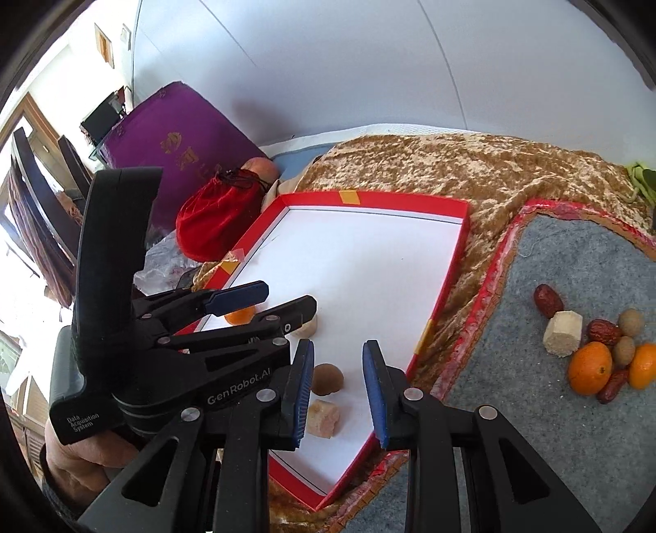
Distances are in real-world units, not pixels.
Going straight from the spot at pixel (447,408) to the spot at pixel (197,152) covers 52.3 centimetres.
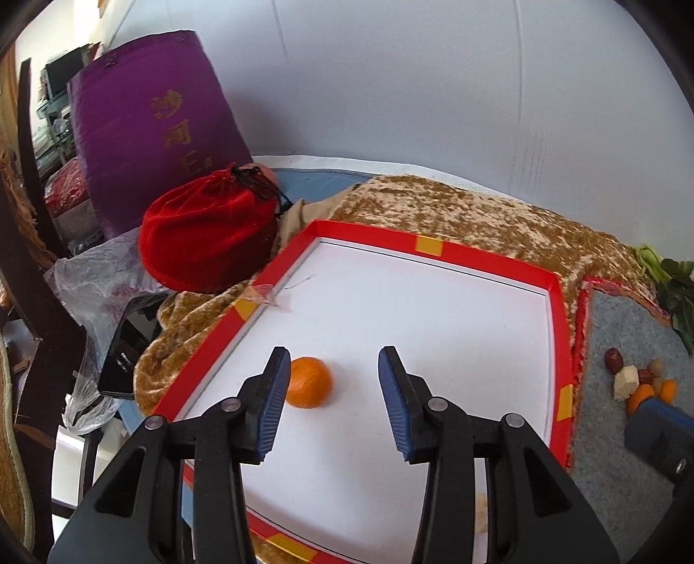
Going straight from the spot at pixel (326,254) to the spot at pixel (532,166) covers 31.7 centimetres.
